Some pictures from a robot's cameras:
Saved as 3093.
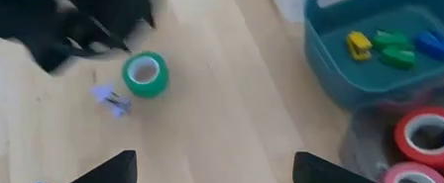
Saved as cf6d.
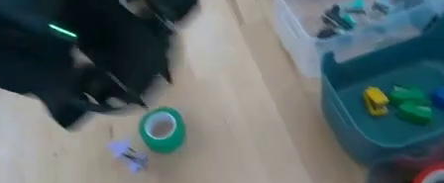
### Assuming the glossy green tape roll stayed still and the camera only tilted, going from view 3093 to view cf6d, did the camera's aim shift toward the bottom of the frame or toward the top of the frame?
toward the top of the frame

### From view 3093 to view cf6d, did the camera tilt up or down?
up

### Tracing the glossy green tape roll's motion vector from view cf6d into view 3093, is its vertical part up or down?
up

